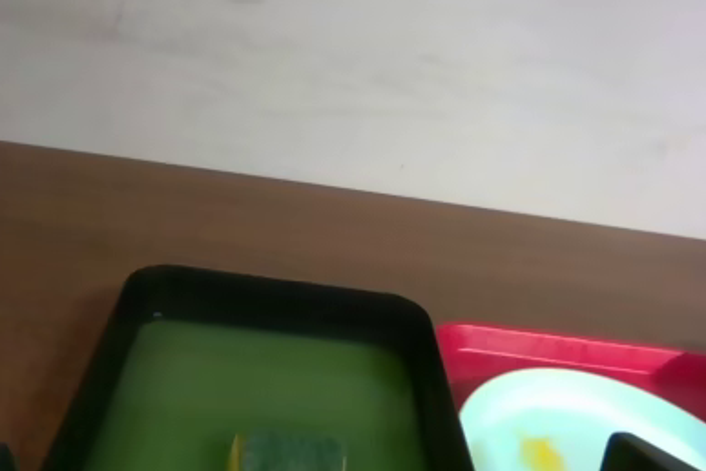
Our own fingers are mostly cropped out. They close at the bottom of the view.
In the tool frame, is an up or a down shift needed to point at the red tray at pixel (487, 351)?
Down.
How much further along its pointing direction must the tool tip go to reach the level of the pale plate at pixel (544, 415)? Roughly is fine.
Approx. 21 cm.
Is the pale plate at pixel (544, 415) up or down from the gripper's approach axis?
Down.
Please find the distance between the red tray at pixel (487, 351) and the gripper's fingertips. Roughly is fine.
Approx. 34 cm.
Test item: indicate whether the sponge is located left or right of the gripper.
Left.
